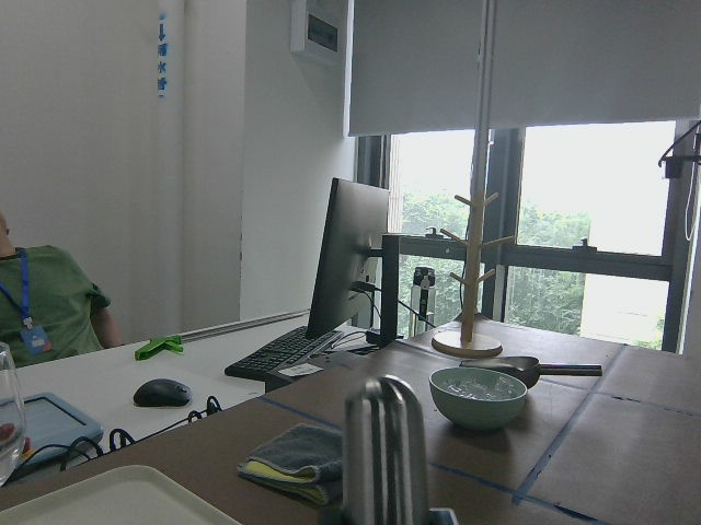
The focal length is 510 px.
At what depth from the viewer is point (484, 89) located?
54.35 inches

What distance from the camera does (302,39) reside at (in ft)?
9.024

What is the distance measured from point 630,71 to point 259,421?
94.24 inches

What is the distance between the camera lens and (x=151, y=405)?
3.236ft

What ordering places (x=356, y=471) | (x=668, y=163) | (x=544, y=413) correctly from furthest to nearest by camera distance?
(x=668, y=163) > (x=544, y=413) > (x=356, y=471)

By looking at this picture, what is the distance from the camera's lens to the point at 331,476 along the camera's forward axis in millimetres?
526

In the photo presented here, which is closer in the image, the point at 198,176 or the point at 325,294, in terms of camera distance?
the point at 325,294

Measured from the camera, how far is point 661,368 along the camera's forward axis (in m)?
1.039

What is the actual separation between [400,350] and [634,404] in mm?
441

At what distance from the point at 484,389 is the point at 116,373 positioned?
2.735ft

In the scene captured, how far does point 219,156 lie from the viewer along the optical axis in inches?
101.15

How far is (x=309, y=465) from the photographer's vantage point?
0.557 metres

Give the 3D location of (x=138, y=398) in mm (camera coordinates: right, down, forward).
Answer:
(-413, 259, 990)

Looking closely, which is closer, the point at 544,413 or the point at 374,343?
the point at 544,413

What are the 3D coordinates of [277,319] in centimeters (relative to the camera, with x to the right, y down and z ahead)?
(-25.2, 18.7, 174.6)

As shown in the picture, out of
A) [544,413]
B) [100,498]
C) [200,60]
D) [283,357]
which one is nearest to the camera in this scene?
[100,498]

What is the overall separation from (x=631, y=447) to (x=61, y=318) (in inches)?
59.93

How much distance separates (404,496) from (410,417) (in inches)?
0.82

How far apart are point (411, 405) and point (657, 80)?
8.675 feet

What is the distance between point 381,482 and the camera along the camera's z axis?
12.8cm

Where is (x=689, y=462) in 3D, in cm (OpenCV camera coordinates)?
(42.6, 24.8, 63.8)

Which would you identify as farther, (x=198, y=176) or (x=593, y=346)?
(x=198, y=176)

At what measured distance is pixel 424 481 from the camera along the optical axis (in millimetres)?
130
